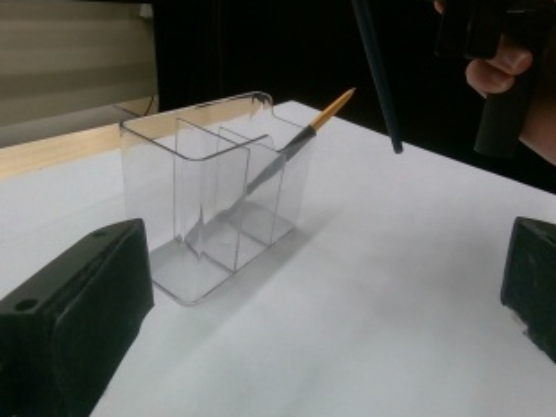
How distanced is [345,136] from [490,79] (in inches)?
12.82

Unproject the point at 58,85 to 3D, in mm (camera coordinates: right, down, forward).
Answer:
(-803, -452, 1433)

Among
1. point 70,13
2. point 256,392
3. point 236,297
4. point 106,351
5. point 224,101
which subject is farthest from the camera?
point 70,13

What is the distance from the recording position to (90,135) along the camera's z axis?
471 mm

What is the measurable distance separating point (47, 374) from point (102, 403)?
15.3cm

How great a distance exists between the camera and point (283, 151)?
0.25m

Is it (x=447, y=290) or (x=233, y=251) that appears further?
(x=447, y=290)

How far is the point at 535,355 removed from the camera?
24.7cm

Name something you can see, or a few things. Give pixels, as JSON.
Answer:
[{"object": "clear organizer", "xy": [213, 190]}]

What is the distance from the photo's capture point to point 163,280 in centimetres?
24.5

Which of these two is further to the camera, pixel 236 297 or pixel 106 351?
pixel 236 297

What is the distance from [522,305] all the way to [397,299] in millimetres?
198

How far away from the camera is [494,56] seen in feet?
0.65

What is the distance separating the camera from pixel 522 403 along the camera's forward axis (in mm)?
216

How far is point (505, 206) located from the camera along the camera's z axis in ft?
1.40

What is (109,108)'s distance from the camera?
1658 mm

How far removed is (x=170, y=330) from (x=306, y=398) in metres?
0.09

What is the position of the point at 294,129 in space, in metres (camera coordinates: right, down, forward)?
(0.013, -0.060, 0.297)
